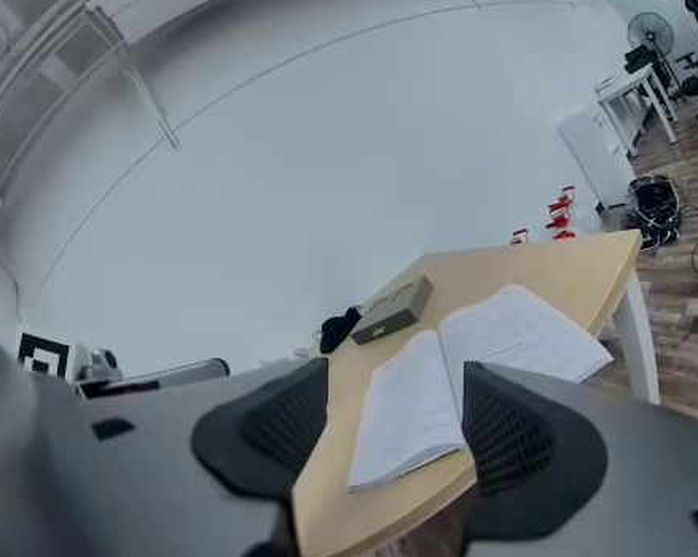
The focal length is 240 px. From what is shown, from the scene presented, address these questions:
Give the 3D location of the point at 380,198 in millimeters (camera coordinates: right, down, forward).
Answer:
(153, -415, 1187)

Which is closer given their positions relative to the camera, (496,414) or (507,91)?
(496,414)

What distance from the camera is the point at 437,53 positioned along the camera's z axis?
3.801ft

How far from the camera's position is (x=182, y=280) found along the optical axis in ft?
3.764

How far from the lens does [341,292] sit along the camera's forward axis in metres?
1.199

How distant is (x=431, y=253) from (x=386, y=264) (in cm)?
23.4

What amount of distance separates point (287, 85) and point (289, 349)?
142.8cm

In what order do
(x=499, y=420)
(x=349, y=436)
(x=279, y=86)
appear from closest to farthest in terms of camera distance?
(x=499, y=420) < (x=349, y=436) < (x=279, y=86)

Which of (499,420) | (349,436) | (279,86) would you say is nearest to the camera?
(499,420)

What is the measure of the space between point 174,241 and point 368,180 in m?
1.051

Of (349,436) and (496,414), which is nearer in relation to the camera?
(496,414)

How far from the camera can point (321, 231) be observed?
1.178 m

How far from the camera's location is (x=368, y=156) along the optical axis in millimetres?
1175

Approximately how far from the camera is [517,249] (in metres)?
0.499

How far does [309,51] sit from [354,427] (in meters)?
1.808

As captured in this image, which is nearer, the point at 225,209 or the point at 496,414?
the point at 496,414

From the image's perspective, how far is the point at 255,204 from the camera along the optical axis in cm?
115.3

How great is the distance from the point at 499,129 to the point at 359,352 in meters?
1.621

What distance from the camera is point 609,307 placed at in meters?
0.203

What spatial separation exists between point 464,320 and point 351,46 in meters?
1.712

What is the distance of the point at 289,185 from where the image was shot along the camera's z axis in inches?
45.54

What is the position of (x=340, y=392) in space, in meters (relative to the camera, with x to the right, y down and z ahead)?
(-0.027, 0.275, 0.569)

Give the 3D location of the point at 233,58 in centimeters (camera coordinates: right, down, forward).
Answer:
(-78.8, -130.3, 109.7)
